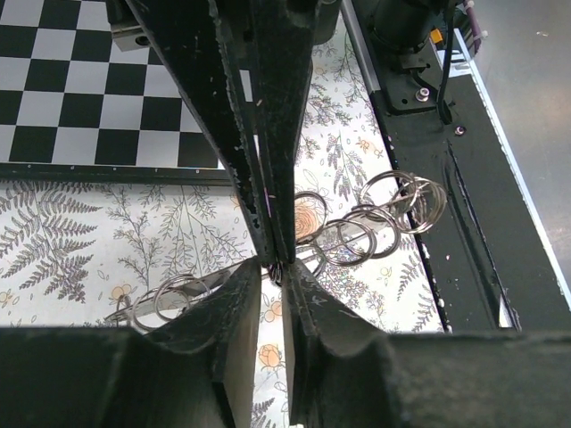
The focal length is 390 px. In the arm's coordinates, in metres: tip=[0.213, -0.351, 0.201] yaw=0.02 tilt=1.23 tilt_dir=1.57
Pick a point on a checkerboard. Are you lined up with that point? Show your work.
Checkerboard: at (47, 104)
Where the gripper would land, going straight down: (268, 266)
Gap right in the picture ≈ -0.192 m
Gap up in the picture ≈ 0.180 m
Picture right, in the arm's axes = (cos(yaw), sin(yaw)) = (cos(0.02), sin(0.02)) = (1.000, 0.020)
Picture up, in the arm's axes = (-sin(yaw), cos(yaw)) = (-0.020, 1.000)
Move = gap right × picture right + gap up × picture up = -0.192 × (1.000, 0.020) + 0.180 × (-0.020, 1.000) = (-0.196, 0.176) m
Goal = tip + move = (0.213, -0.351) + (-0.196, 0.176) = (0.017, -0.175) m
Length of the move = √((-0.196)² + 0.176²) = 0.263 m
Lined up (within 0.02 m)? 0.263 ≥ 0.02, so no
